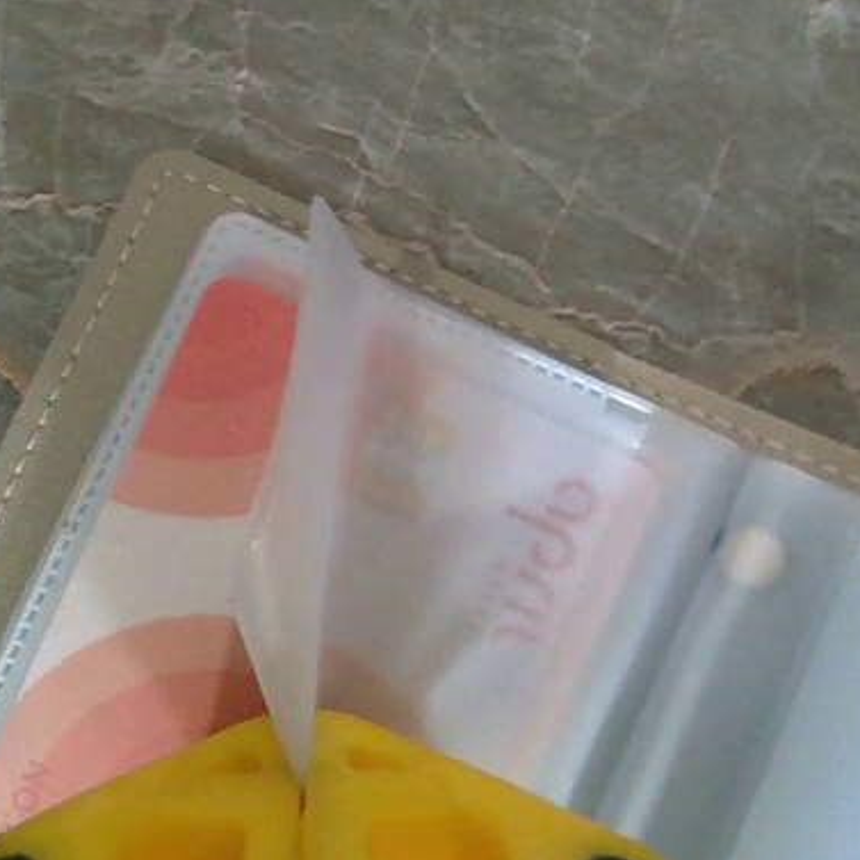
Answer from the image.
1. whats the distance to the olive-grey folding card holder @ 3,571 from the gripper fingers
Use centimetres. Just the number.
4.3
